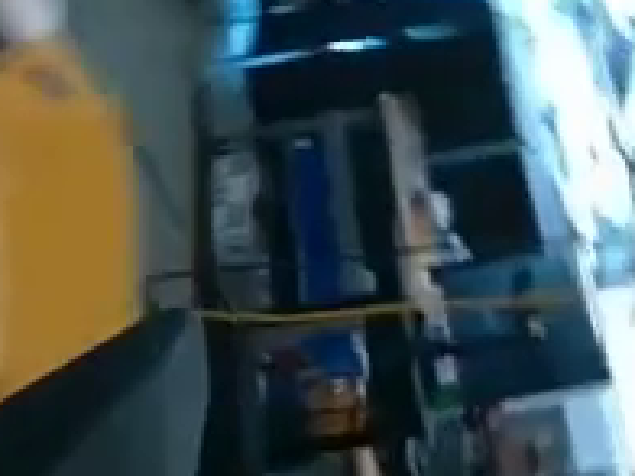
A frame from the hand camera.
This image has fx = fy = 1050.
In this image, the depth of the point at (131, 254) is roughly 0.60 meters.
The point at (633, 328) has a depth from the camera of 3.57 meters.
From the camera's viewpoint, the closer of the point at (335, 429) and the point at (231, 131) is the point at (335, 429).
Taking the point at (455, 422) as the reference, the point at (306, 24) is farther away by 1.28 meters.
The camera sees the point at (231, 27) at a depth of 4.62 meters.
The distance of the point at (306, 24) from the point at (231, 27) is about 0.33 meters.
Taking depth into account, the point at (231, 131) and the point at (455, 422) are 1.81 meters apart.
